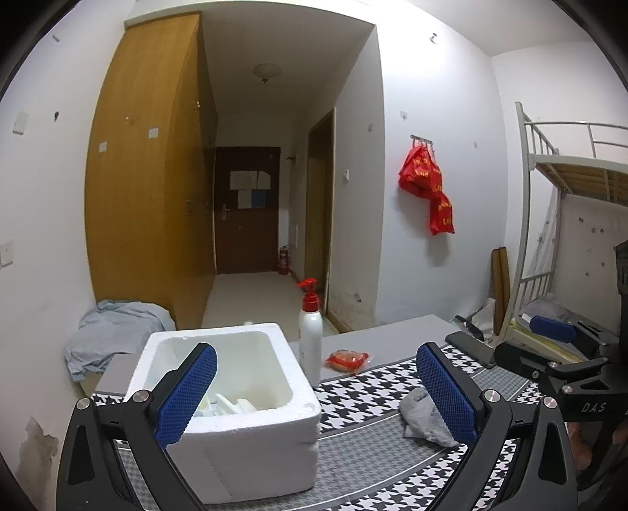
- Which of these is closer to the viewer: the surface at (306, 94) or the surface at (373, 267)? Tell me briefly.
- the surface at (373, 267)
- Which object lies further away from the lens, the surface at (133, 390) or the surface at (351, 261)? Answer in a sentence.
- The surface at (351, 261) is the farther one.
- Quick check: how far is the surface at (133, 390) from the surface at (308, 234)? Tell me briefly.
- About 2.82 meters apart.
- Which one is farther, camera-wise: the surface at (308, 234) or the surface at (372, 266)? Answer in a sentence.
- The surface at (308, 234) is farther.
